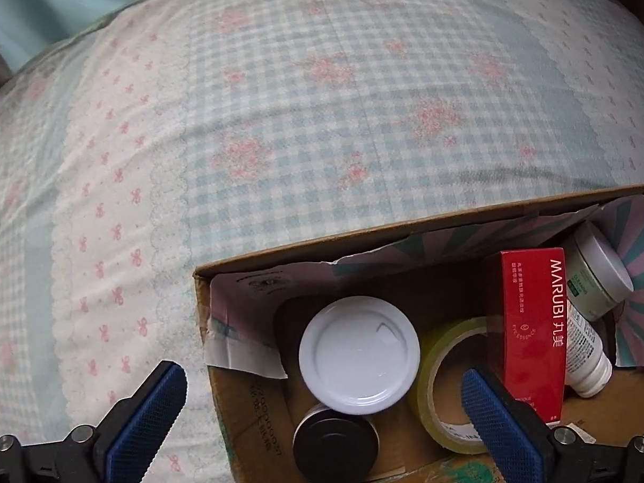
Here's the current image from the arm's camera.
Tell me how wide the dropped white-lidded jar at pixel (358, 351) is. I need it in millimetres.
68 mm
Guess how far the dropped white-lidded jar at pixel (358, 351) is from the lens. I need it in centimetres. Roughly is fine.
18 cm
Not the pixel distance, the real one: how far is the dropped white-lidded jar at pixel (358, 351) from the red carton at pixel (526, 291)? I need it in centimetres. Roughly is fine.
10 cm
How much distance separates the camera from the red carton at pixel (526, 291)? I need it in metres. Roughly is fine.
0.15 m
